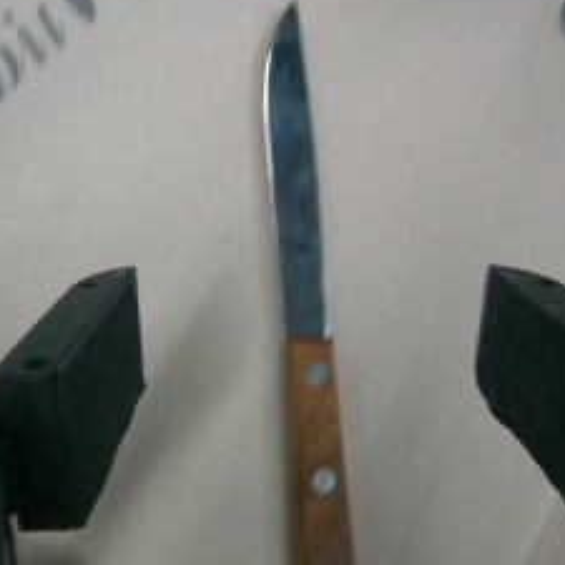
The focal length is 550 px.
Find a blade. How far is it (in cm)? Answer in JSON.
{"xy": [290, 129], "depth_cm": 17.0}
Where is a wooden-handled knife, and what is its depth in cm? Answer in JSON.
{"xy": [317, 533], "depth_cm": 14.1}
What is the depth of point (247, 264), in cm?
16.0
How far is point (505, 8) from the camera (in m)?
0.208
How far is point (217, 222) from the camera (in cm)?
16.0
